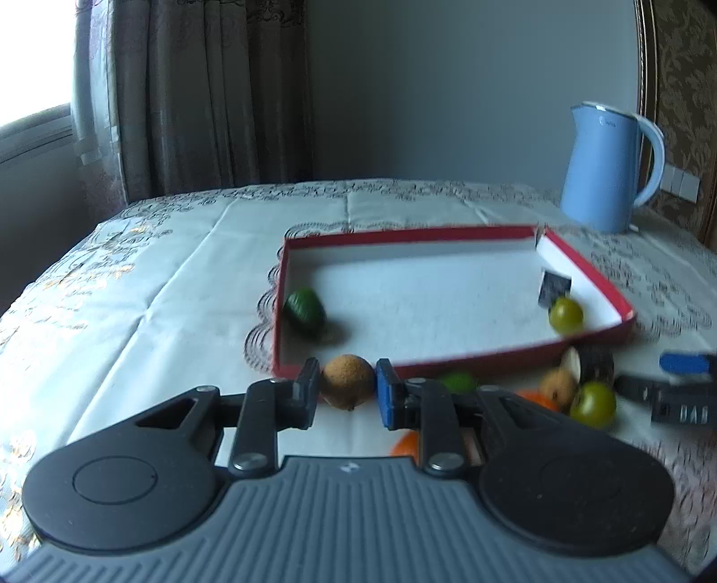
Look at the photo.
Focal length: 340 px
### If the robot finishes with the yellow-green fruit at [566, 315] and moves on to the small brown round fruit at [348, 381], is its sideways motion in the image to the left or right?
Left.

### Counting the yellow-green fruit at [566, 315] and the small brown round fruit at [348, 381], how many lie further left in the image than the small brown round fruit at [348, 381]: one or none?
None.

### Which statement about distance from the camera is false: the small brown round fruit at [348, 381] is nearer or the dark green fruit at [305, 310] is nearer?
The dark green fruit is nearer.

